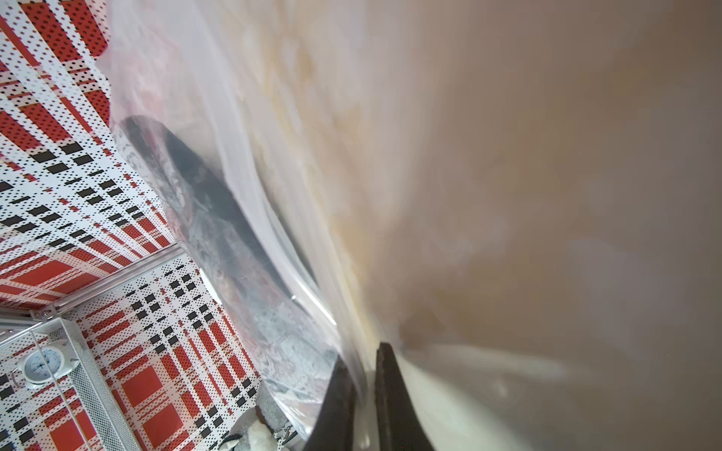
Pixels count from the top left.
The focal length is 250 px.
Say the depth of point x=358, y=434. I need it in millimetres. 75 mm.
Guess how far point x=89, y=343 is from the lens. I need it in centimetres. Maybe 67.0 cm.
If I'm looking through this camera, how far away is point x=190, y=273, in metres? 0.808 m.
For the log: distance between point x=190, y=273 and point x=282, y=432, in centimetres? Around 52.0 cm.
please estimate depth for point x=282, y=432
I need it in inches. Close to 24.7 in.
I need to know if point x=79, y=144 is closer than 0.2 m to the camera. No
